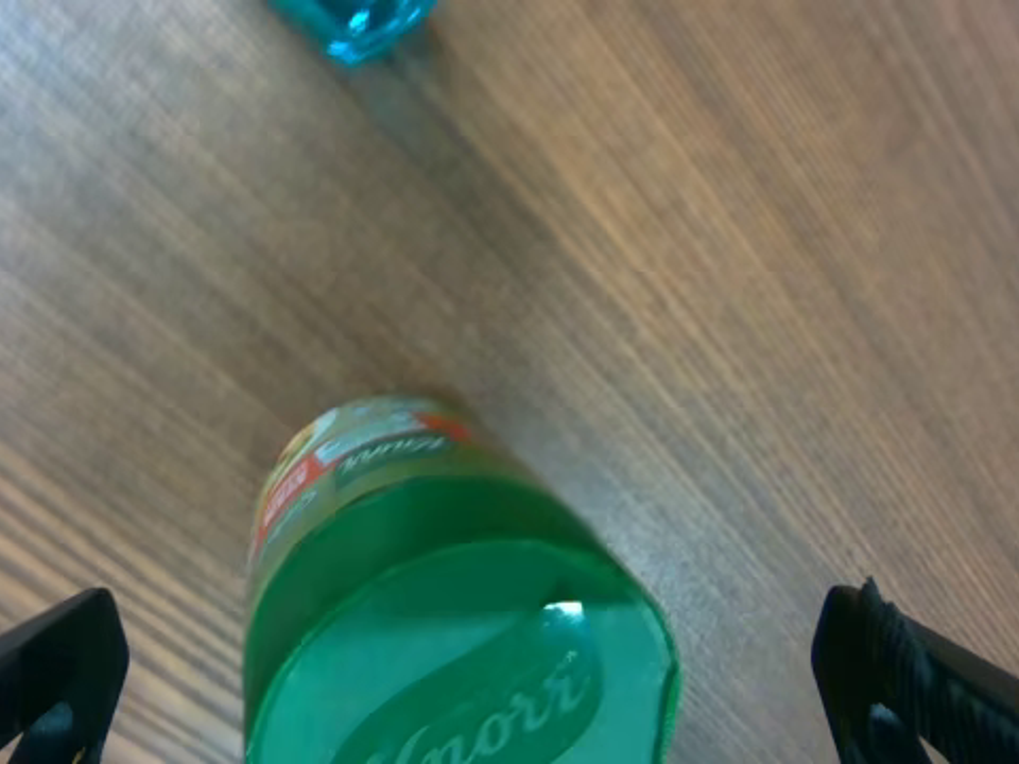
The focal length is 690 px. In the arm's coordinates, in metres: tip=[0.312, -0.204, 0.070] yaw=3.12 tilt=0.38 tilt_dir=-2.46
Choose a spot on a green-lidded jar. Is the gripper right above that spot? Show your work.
Green-lidded jar: at (459, 644)
Spot straight below the gripper: (465, 627)
Gap right in the picture ≈ -0.002 m
Gap up in the picture ≈ 0.000 m
Picture right, in the arm's axes = (cos(yaw), sin(yaw)) = (cos(3.12), sin(3.12)) = (-1.000, 0.022)
Picture up, in the arm's axes = (-sin(yaw), cos(yaw)) = (-0.022, -1.000)
Move = gap right × picture right + gap up × picture up = -0.002 × (-1.000, 0.022) + 0.000 × (-0.022, -1.000) = (0.002, 0.000) m
Goal = tip + move = (0.312, -0.204) + (0.002, 0.000) = (0.314, -0.204) m
Distance to move = √(0.002² + 0.000²) = 0.002 m
Lined up (within 0.02 m)? 0.002 < 0.02, so yes
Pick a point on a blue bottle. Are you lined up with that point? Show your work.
Blue bottle: at (370, 35)
Spot straight below the gripper: (465, 627)
Gap right in the picture ≈ -0.001 m
Gap up in the picture ≈ 0.093 m
Picture right, in the arm's axes = (cos(yaw), sin(yaw)) = (cos(3.12), sin(3.12)) = (-1.000, 0.022)
Picture up, in the arm's axes = (-sin(yaw), cos(yaw)) = (-0.022, -1.000)
Move = gap right × picture right + gap up × picture up = -0.001 × (-1.000, 0.022) + 0.093 × (-0.022, -1.000) = (-0.001, -0.093) m
Goal = tip + move = (0.312, -0.204) + (-0.001, -0.093) = (0.311, -0.297) m
Distance to move = √((-0.001)² + (-0.093)²) = 0.093 m
Lined up (within 0.02 m)? 0.093 ≥ 0.02, so no
